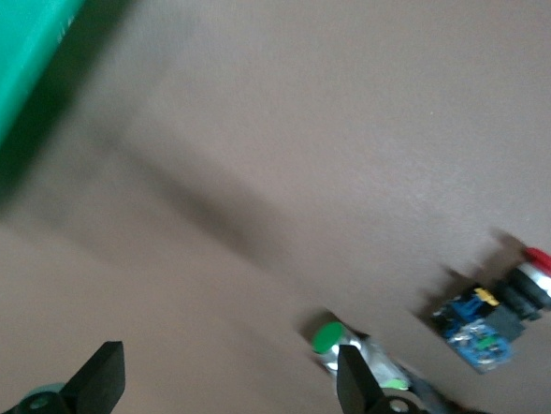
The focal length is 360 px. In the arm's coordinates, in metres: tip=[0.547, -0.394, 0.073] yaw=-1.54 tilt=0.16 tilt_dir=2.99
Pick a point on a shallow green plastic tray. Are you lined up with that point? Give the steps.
Shallow green plastic tray: at (5, 39)
Going straight down, the gripper lands at: (242, 294)
Gap right in the picture ≈ -0.126 m
Gap up in the picture ≈ 0.156 m
Picture right, in the arm's axes = (cos(yaw), sin(yaw)) = (cos(-1.54), sin(-1.54)) = (0.031, -1.000)
Picture up, in the arm's axes = (-sin(yaw), cos(yaw)) = (1.000, 0.031)
Move = gap right × picture right + gap up × picture up = -0.126 × (0.031, -1.000) + 0.156 × (1.000, 0.031) = (0.152, 0.131) m
New position = tip + move = (0.547, -0.394) + (0.152, 0.131) = (0.699, -0.263) m
Length of the move = √(0.152² + 0.131²) = 0.201 m
Lined up (within 0.02 m)? 0.201 ≥ 0.02, so no
